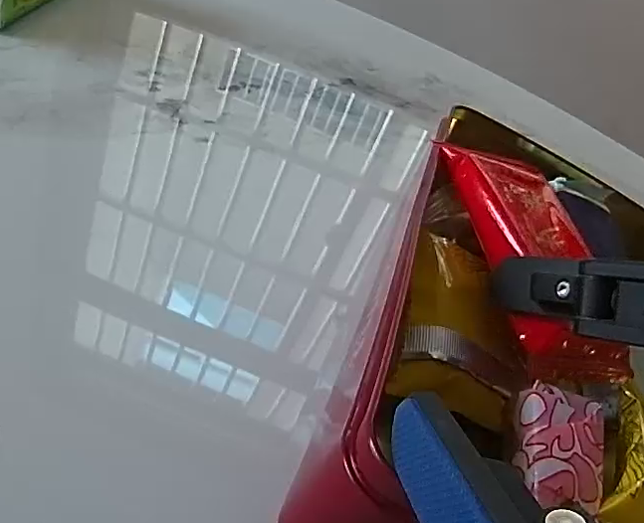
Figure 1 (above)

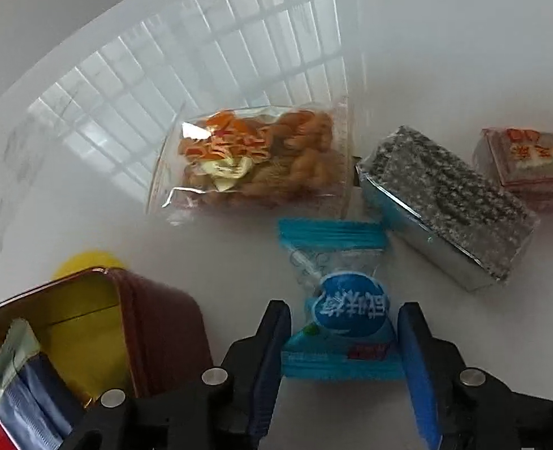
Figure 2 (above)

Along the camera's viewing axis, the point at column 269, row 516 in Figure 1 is 16.2 cm out.
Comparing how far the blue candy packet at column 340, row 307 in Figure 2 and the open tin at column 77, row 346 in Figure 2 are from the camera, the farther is the open tin.
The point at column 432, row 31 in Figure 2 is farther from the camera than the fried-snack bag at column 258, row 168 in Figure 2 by 3.2 cm.
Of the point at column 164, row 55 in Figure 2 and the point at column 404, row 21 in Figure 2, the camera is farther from the point at column 164, row 55 in Figure 2.
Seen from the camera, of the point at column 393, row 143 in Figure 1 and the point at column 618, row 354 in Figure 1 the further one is the point at column 393, row 143 in Figure 1.
